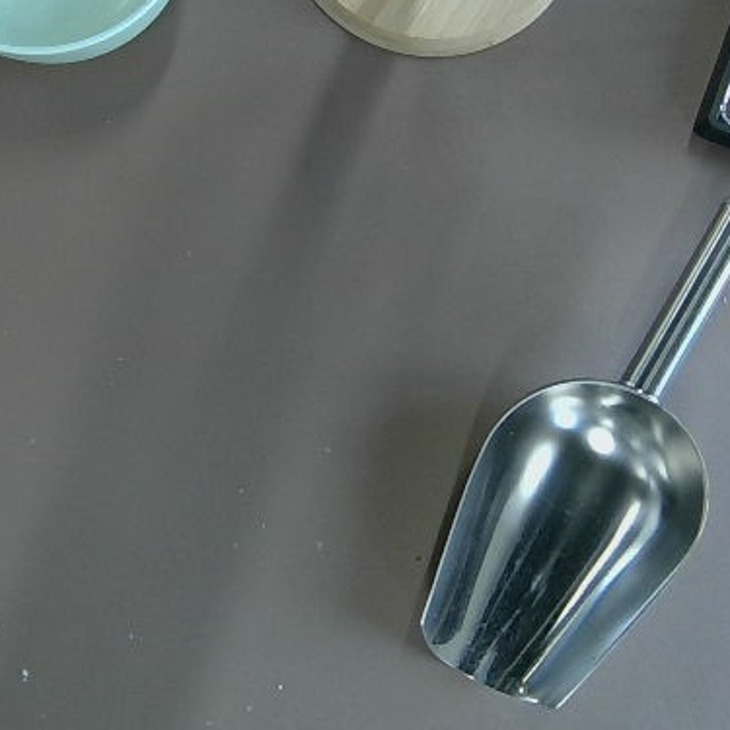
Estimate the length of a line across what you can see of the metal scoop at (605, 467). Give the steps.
Real span: about 20.9 cm
Edge pixels: (468, 674), (719, 297)
Span in the image = sqrt((719 - 468)^2 + (674 - 297)^2) = 453 px
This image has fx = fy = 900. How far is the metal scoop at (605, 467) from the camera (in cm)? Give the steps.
Depth = focal length * real span / span in the image = 900 * 20.9 / 453 = 41.5 cm
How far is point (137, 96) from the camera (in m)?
0.441
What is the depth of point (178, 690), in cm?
39.9
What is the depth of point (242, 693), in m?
0.400
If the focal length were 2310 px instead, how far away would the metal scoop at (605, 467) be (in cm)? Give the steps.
Depth = focal length * real span / span in the image = 2310 * 20.9 / 453 = 106.6 cm
